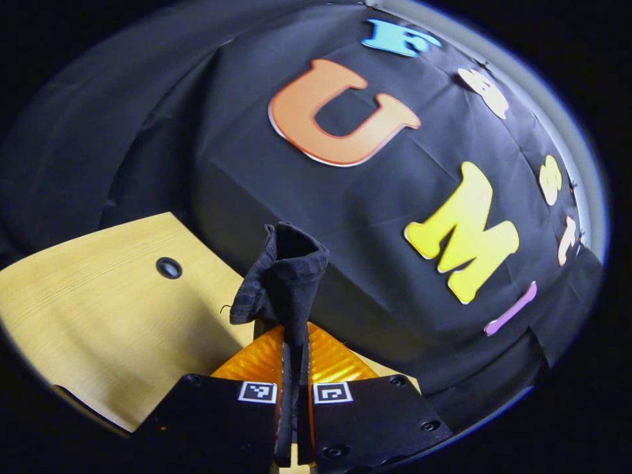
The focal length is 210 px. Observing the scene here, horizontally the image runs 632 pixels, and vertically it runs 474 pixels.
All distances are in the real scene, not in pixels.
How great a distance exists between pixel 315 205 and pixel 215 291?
0.907 ft

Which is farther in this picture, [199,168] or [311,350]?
[199,168]

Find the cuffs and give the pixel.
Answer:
(282, 276)

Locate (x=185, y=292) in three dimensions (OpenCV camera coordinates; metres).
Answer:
(-0.225, 0.109, 0.303)

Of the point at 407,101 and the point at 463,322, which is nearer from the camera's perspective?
the point at 407,101

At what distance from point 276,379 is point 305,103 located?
19.46 inches

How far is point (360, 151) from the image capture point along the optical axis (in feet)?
1.274

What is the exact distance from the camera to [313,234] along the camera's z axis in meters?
0.423

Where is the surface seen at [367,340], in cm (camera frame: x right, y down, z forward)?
(15.0, 32.4, 51.4)

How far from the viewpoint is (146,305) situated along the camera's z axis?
0.715 ft

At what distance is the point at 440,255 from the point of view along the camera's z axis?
1.418 feet

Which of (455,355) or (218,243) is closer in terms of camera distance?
(218,243)

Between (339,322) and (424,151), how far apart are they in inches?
19.54

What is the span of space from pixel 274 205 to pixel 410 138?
13.31 inches

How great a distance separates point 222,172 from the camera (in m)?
0.390

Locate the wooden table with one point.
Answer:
[105,309]

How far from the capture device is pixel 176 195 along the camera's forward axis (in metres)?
0.425

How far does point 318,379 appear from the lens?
70 millimetres

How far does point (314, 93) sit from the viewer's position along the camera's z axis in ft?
1.188
